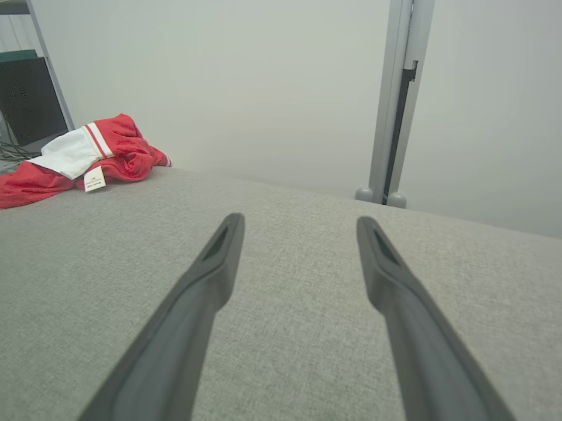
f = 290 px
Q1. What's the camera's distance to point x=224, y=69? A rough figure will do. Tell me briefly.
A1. About 65 cm.

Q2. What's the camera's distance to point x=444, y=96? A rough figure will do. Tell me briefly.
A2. About 48 cm.

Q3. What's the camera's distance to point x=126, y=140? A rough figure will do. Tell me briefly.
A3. About 42 cm.

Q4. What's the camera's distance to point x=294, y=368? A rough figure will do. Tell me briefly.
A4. About 17 cm.

